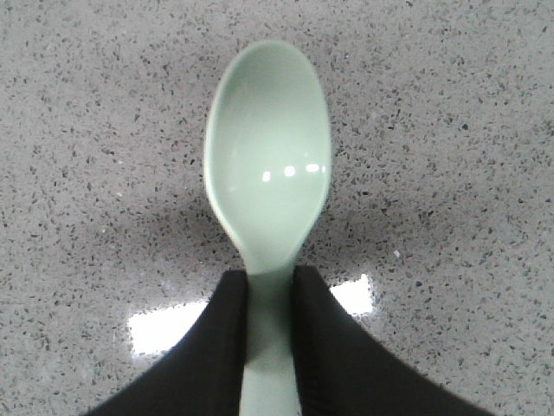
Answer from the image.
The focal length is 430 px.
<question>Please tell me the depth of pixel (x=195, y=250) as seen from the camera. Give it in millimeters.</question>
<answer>approximately 213 mm</answer>
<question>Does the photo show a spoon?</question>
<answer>yes</answer>
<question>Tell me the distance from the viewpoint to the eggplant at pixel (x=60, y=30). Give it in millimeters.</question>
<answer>I can't see the eggplant here.</answer>
